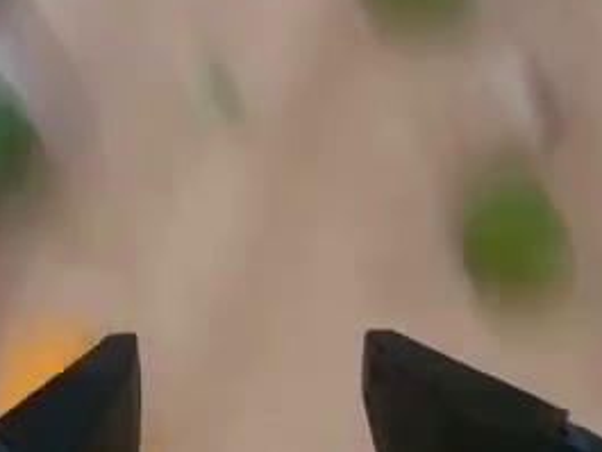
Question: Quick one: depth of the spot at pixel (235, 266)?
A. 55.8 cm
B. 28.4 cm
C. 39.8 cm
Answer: C. 39.8 cm

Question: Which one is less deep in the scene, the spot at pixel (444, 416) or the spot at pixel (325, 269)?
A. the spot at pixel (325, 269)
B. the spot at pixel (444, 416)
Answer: B. the spot at pixel (444, 416)

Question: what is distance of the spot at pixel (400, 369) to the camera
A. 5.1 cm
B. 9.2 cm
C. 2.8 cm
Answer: B. 9.2 cm

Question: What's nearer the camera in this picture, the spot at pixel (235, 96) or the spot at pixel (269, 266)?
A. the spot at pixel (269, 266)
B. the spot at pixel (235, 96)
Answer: A. the spot at pixel (269, 266)

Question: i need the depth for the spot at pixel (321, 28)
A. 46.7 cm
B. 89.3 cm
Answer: A. 46.7 cm

